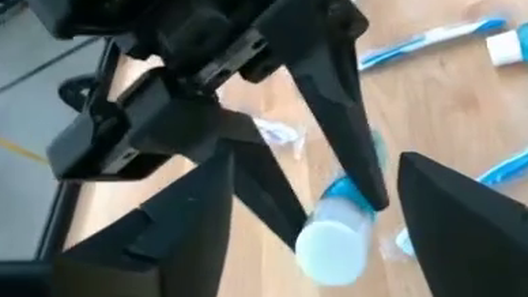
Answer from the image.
The estimated width of the white cap near (331, 248) is 0.02 m.
